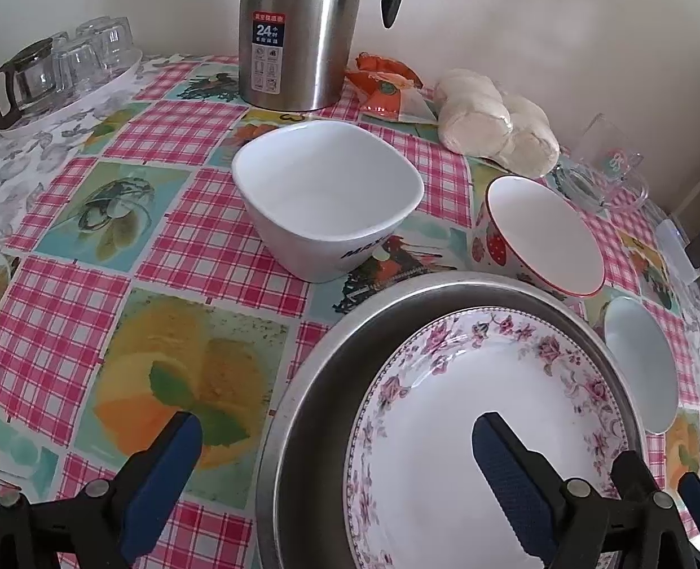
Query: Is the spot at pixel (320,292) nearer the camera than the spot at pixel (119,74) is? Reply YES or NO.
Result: YES
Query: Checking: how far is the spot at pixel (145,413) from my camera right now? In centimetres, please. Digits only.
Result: 16.3
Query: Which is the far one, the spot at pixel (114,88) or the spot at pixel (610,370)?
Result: spot at pixel (114,88)
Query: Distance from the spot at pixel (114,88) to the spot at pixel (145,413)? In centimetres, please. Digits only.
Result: 45.3
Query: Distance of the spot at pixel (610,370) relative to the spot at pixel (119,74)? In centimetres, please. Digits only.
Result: 66.2
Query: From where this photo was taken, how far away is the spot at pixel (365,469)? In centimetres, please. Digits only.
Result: 12.8
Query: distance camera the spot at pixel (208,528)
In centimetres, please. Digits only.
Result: 13.6
